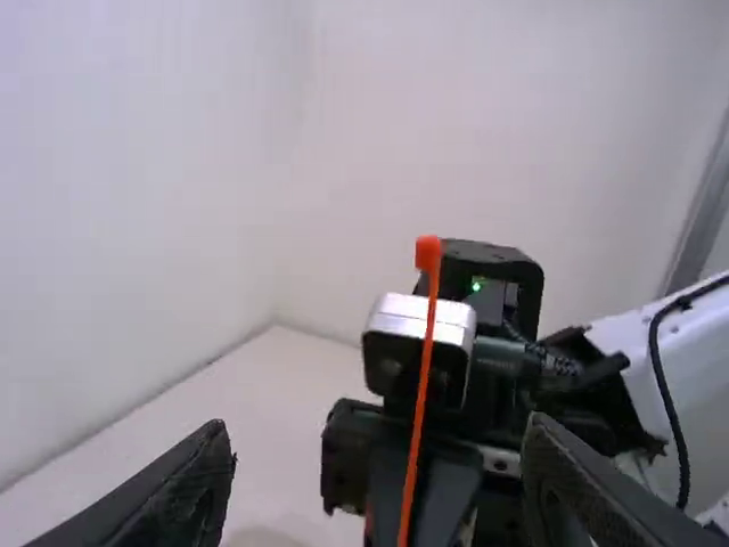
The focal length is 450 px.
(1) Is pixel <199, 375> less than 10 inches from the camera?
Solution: No.
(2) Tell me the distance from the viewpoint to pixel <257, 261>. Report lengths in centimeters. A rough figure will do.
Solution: 96 centimeters.
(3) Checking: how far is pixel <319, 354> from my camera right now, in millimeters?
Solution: 982 millimeters.
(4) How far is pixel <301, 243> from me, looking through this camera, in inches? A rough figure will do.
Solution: 41 inches.
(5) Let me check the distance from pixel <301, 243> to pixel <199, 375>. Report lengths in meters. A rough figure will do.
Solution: 0.37 meters.
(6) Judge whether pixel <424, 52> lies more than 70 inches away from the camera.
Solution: No.
